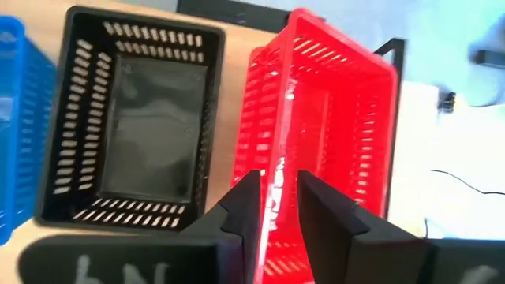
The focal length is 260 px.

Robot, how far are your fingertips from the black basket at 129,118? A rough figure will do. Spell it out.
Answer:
eighteen centimetres
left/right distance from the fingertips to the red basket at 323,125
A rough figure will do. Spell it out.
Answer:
right: five centimetres
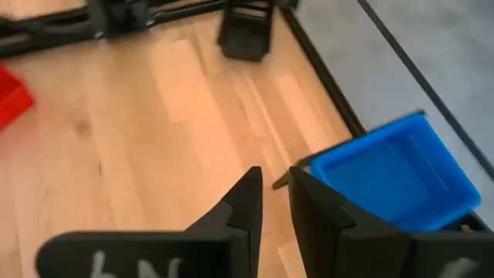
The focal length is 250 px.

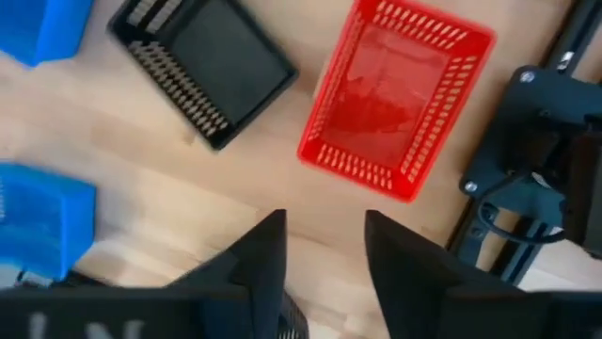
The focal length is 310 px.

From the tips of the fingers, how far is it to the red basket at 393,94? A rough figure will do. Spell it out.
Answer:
twenty-three centimetres
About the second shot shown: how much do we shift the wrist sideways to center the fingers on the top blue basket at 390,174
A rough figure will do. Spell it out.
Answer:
right: seventeen centimetres
